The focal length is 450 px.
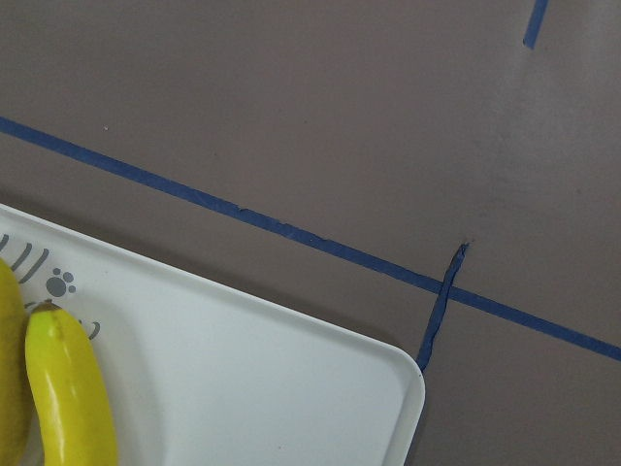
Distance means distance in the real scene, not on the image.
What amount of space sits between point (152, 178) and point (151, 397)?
15.4cm

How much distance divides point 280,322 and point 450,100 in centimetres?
21.3

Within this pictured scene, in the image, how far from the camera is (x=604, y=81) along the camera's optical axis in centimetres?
36.3

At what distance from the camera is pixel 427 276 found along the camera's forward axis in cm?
34.0

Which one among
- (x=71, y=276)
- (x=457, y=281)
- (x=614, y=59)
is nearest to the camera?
(x=71, y=276)

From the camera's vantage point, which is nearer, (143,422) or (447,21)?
(143,422)

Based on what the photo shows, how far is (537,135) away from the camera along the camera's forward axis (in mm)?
355

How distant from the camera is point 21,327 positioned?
293 millimetres

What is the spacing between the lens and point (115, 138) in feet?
1.057

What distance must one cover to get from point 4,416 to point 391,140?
31.8 cm

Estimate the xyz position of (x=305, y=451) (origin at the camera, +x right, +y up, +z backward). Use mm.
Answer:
(-4, -154, -322)

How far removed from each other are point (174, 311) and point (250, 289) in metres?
0.055

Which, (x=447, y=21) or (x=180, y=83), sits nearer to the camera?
(x=180, y=83)

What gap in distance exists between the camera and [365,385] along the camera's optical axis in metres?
0.328

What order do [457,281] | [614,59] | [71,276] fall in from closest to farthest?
[71,276]
[457,281]
[614,59]

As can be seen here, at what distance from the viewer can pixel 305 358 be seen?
32.5 centimetres

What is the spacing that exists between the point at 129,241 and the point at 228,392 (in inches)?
5.04

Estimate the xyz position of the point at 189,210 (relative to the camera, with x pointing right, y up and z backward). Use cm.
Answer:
(-8.7, 1.8, -32.5)

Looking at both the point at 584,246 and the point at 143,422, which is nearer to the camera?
the point at 143,422

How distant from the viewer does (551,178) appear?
1.163ft

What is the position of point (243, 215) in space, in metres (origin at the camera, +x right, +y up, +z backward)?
(-0.049, 0.015, -0.329)

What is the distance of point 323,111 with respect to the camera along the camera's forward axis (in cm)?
33.8

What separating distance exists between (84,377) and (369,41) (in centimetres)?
30.8
